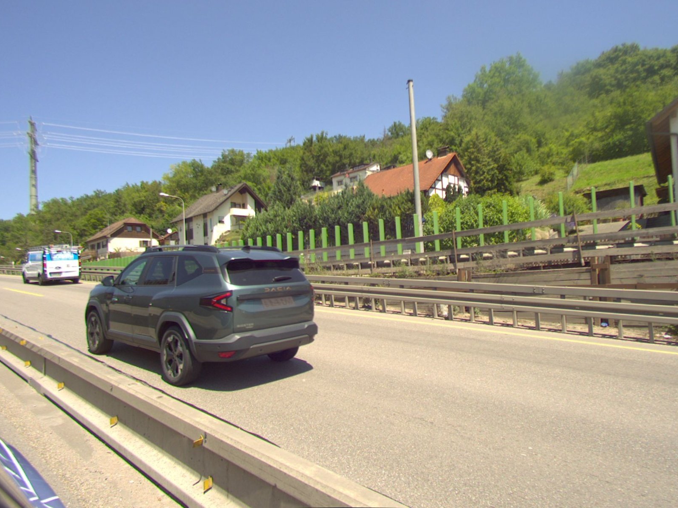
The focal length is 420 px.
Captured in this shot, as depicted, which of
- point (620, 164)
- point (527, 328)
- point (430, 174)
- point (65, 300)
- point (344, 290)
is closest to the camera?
point (344, 290)

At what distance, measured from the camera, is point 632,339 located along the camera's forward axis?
7.53 metres

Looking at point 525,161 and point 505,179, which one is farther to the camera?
point 525,161

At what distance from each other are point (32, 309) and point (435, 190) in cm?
2974

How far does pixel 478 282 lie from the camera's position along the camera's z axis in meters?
10.4

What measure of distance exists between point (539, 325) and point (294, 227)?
65.4 feet

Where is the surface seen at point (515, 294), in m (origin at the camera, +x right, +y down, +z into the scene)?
(3.84, 0.85, 9.09)

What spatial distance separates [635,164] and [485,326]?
1622 inches

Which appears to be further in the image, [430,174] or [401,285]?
[430,174]

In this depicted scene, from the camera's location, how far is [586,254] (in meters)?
9.00

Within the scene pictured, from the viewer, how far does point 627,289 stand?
8.24 meters

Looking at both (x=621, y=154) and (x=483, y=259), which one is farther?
(x=621, y=154)

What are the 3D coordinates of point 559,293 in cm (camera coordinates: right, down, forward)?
(449, 77, 846)

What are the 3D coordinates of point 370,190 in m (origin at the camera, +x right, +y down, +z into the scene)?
(1.84, -3.55, 24.36)

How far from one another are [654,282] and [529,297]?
2.41 metres

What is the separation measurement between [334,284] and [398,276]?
1.02 meters

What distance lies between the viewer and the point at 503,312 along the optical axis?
10017mm

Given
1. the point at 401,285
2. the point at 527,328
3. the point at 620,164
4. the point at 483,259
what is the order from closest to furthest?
the point at 401,285 → the point at 527,328 → the point at 483,259 → the point at 620,164

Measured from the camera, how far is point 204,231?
65892 millimetres

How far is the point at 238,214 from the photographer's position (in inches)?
2621

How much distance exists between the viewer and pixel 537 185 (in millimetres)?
46183

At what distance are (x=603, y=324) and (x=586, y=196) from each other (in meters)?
27.4

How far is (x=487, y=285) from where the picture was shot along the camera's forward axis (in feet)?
31.2
